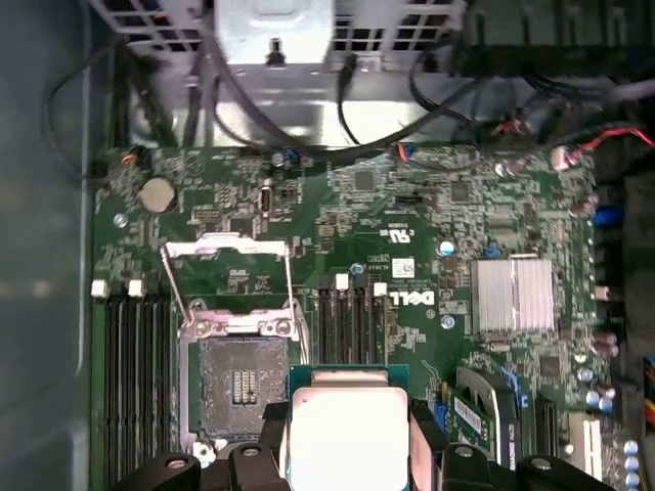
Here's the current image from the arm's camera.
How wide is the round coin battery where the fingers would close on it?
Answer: 2.2 centimetres
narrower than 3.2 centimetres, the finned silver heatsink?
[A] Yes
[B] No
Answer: [B] No
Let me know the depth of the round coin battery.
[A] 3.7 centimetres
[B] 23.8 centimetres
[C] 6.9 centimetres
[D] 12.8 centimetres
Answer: [B] 23.8 centimetres
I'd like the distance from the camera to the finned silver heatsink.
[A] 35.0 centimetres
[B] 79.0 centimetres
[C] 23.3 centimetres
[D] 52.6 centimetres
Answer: [C] 23.3 centimetres
